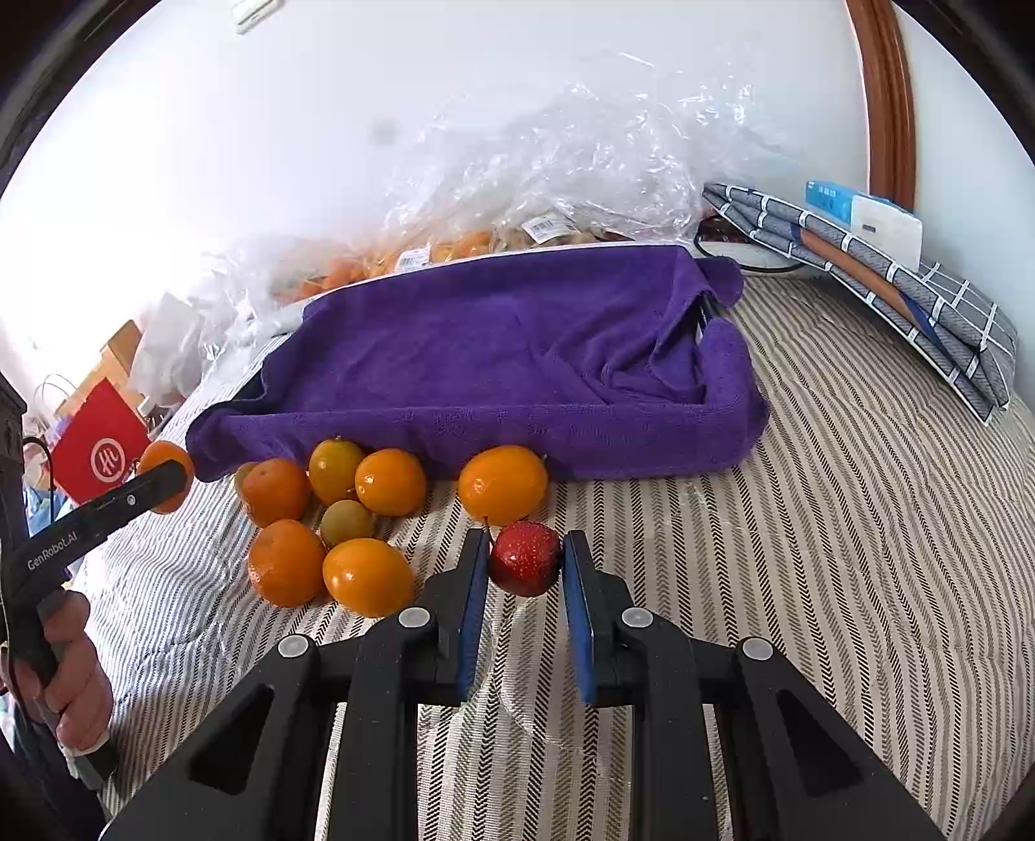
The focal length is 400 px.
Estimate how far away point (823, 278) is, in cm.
27.4
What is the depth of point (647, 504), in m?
0.156
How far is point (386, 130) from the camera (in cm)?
36.6
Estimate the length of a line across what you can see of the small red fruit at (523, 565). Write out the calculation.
Physical span ≈ 2.2 cm
Endpoints: (518, 596), (531, 522)
Span in pixels = √((531 − 518)² + (596 − 522)²) = 75 px
